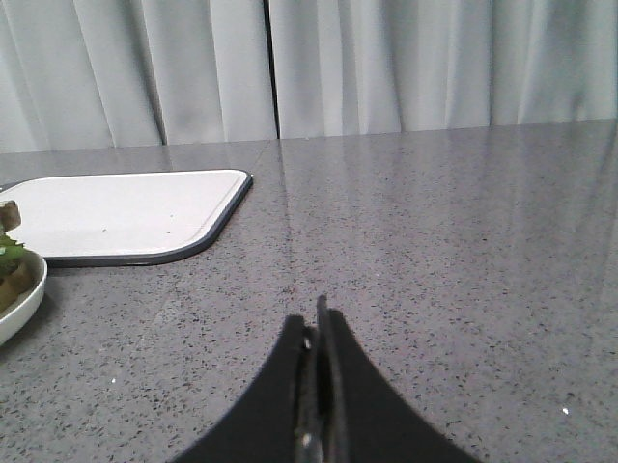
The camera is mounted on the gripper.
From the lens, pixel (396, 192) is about 50.2 centimeters away.
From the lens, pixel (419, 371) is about 24.7 centimeters away.
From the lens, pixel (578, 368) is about 24.1 centimeters away.
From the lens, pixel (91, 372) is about 26.6 centimeters away.
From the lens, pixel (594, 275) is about 32.1 centimeters away.
